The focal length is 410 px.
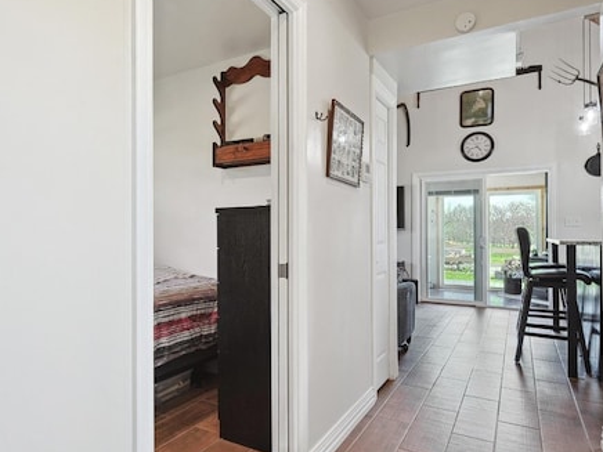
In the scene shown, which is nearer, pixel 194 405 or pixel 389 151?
pixel 194 405

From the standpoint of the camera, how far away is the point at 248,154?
322 cm

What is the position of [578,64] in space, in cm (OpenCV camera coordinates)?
(393, -231, 633)

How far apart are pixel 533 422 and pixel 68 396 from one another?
263 centimetres

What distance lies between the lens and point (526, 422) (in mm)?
2534

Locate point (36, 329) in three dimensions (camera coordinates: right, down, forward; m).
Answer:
(-0.53, 0.21, 0.78)

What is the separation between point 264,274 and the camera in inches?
84.4

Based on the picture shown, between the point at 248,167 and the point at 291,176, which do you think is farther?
the point at 248,167

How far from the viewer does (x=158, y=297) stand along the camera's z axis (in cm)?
257

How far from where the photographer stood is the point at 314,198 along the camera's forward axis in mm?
1997

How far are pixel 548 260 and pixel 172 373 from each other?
573 centimetres

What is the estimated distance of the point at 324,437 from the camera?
80.9 inches

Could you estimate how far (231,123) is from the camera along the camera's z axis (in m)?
3.46

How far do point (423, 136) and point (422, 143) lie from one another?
12 centimetres

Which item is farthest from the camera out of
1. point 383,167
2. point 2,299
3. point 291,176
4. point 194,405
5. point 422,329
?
point 422,329

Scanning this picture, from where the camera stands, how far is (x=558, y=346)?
13.7ft

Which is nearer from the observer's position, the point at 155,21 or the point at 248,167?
the point at 155,21

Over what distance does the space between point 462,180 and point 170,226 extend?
16.1ft

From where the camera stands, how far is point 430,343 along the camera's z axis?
170 inches

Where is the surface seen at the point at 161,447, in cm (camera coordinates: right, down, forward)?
(-75, 117, 213)

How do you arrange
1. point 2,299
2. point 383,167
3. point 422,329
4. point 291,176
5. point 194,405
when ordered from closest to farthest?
1. point 2,299
2. point 291,176
3. point 194,405
4. point 383,167
5. point 422,329

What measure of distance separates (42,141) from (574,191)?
677 centimetres

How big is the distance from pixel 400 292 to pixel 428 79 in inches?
70.5
